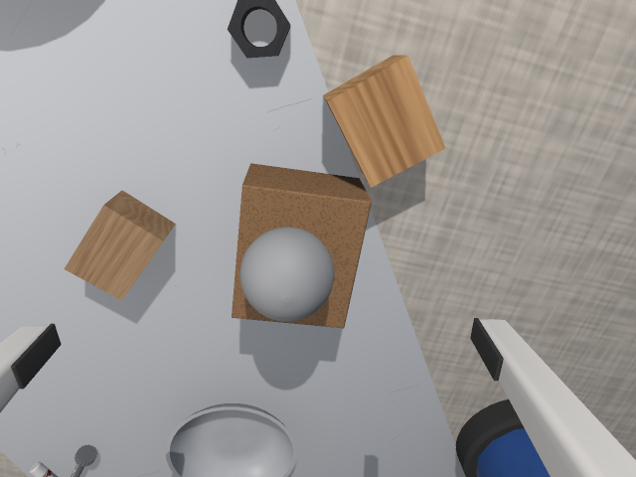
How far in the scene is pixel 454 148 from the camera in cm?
23.4

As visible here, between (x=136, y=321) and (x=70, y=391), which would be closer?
(x=136, y=321)

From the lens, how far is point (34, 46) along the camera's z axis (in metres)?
0.201

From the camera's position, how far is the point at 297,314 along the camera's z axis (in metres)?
0.175

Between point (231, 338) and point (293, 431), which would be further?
point (293, 431)

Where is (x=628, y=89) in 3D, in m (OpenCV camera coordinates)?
(0.171, -0.082, 0.226)

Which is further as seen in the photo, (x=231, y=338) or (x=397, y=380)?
(x=397, y=380)

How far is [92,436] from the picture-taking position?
309 mm

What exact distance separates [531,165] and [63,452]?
1.274 ft

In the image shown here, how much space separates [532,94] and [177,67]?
18.9 cm

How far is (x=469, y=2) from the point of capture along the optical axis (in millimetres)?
204

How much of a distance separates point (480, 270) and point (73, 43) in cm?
26.4

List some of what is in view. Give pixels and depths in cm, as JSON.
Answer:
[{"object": "bowl", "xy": [231, 444], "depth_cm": 31.5}, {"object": "ball", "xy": [286, 274], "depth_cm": 16.6}, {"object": "box", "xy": [310, 211], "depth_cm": 19.9}, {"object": "block", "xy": [386, 119], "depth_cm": 19.4}, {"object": "bolt", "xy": [83, 458], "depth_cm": 30.2}, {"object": "nut", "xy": [239, 27], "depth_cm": 19.1}]

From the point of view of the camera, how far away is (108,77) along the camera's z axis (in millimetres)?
209

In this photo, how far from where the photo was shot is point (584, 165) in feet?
0.795

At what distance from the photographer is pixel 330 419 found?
0.316 m

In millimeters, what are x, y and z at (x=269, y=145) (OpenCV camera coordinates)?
(-27, -51, 227)

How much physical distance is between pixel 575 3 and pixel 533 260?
14.6 cm
